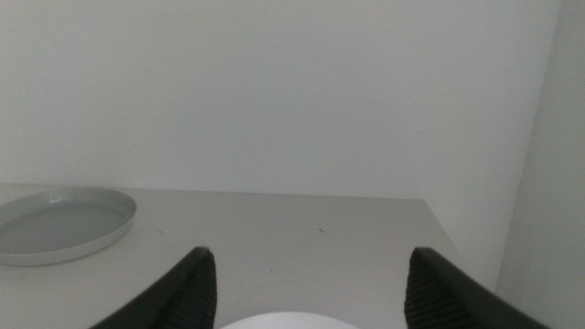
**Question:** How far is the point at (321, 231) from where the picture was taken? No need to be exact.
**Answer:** About 542mm

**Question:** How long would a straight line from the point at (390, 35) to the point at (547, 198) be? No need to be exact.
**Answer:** About 308mm

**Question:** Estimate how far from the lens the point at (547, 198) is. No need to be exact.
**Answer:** About 563mm

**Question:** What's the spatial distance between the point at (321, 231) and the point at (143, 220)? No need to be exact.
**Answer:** About 241mm

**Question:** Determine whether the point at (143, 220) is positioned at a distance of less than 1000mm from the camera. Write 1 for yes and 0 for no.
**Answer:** 1

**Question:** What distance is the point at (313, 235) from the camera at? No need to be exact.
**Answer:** About 534mm

